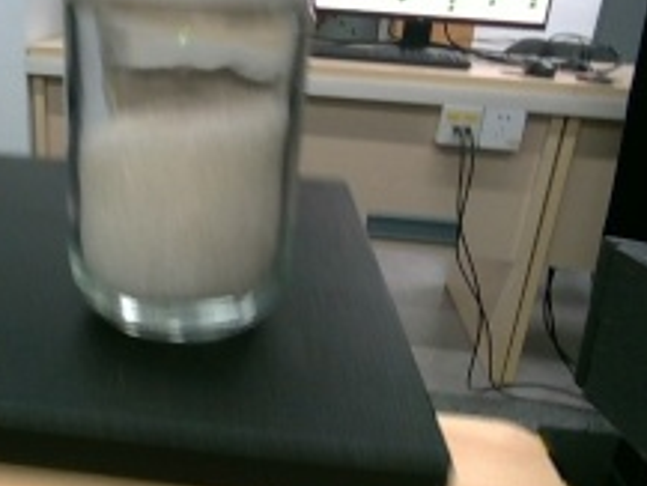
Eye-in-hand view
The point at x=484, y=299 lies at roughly 1.61 meters from the camera.
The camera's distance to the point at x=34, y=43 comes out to 1.38 meters.
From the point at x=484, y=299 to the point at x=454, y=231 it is 0.20 meters.
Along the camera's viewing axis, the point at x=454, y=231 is 1.52 meters out.
